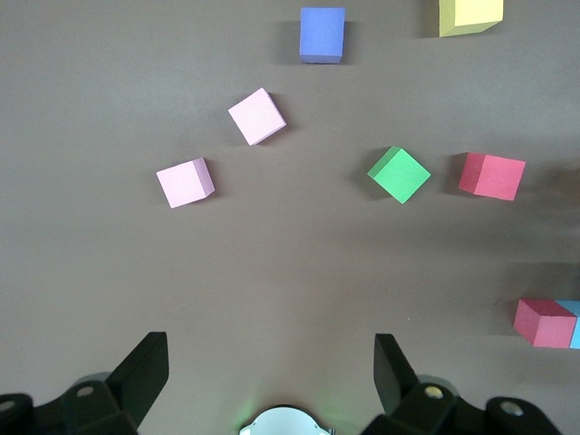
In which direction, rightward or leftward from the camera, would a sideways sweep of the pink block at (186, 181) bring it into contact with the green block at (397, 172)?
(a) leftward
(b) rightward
b
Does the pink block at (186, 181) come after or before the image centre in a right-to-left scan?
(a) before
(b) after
b
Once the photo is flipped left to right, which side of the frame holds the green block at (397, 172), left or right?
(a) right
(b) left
b
